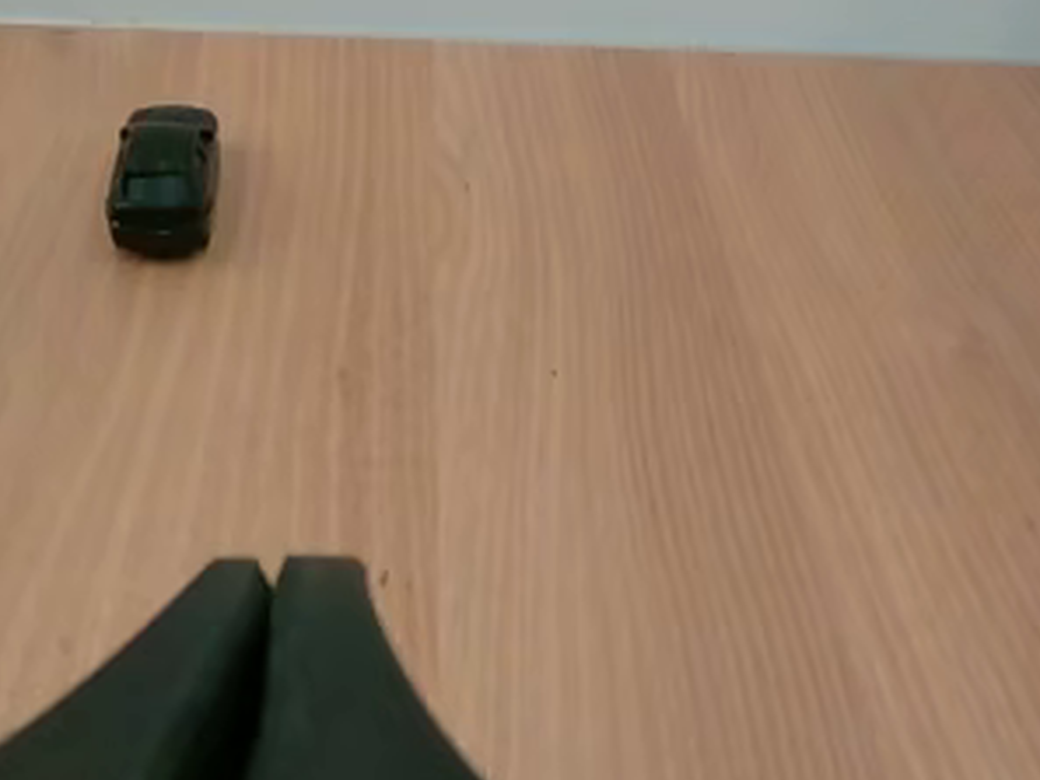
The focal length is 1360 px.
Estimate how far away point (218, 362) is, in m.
0.34
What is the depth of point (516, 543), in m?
0.29
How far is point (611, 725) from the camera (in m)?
0.26
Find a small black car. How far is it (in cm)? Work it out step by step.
Pixel: (166, 148)
Endpoints: (113, 181), (215, 181)
Size in the image = 215 - 113 = 102 px
True size: about 2.7 cm
Depth = focal length * true size / size in the image = 1360 * 2.7 / 102 = 36.0 cm
